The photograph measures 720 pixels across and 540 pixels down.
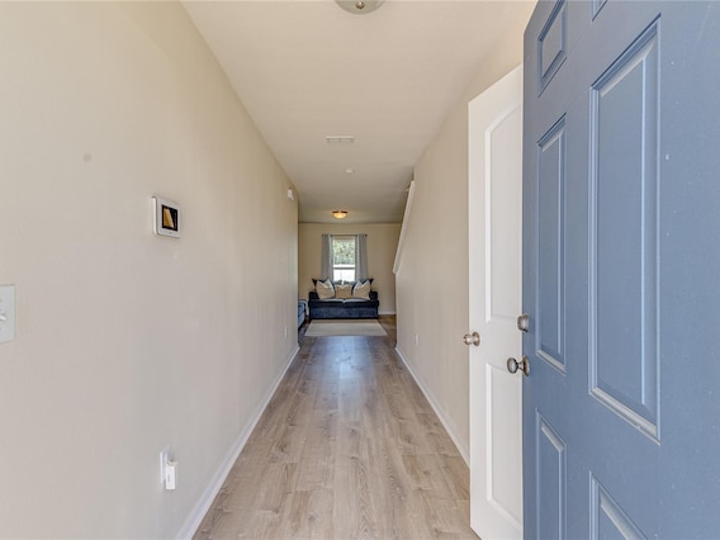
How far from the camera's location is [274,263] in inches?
145

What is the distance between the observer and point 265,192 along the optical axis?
10.7 feet

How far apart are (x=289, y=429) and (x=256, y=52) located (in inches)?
94.1

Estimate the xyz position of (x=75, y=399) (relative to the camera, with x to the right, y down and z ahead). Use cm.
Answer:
(-72, 33, 95)

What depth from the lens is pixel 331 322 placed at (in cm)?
813

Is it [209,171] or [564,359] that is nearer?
[564,359]

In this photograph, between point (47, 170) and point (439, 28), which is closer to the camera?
point (47, 170)

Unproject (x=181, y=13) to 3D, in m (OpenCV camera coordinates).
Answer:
(-0.73, -1.05, 1.54)

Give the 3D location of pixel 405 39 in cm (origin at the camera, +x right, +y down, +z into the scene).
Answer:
(22, -111, 181)

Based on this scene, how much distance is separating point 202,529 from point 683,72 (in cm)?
215

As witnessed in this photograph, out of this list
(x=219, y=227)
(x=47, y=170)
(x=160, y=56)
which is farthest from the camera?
(x=219, y=227)

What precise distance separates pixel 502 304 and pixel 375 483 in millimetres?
1273

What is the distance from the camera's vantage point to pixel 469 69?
6.83 ft

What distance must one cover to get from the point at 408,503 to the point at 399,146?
2.76 m

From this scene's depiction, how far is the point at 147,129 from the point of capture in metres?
1.30

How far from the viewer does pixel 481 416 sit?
156cm

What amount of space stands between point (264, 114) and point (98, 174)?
1.84 metres

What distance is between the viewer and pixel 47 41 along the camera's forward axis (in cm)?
86

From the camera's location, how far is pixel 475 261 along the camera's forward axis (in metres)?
1.55

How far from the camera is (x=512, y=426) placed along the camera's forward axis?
141 centimetres

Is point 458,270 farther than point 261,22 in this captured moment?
Yes

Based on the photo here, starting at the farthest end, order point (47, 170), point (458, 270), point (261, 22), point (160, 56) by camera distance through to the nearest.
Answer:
1. point (458, 270)
2. point (261, 22)
3. point (160, 56)
4. point (47, 170)

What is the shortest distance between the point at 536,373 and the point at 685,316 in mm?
619
